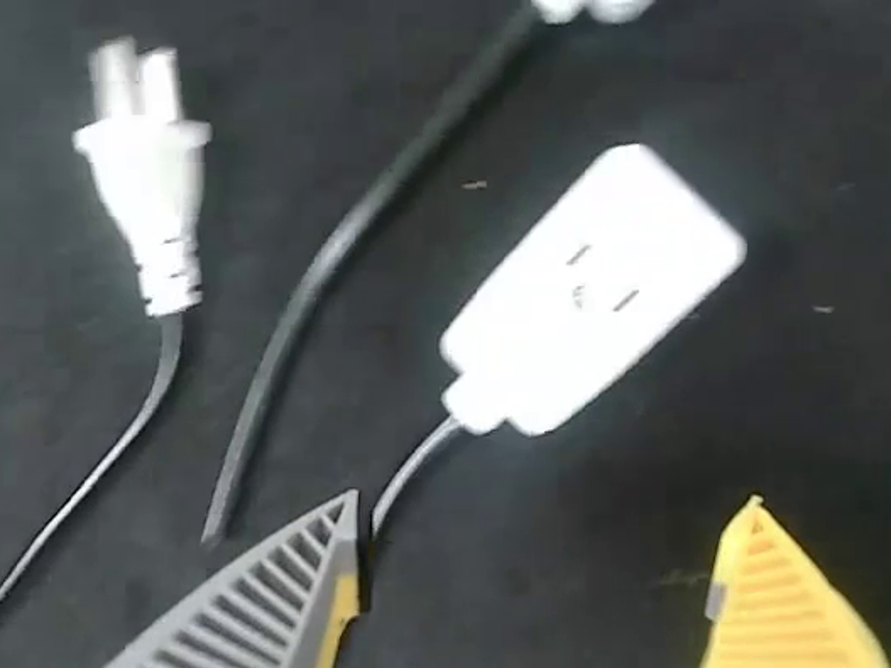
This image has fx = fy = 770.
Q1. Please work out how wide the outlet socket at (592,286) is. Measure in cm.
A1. 3.1 centimetres

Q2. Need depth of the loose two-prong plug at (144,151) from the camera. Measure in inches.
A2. 6.2 inches

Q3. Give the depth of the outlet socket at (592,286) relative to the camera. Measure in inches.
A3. 5.6 inches

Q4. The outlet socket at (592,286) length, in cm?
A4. 6.4 centimetres

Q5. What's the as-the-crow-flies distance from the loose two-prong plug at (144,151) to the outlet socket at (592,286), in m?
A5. 0.095 metres

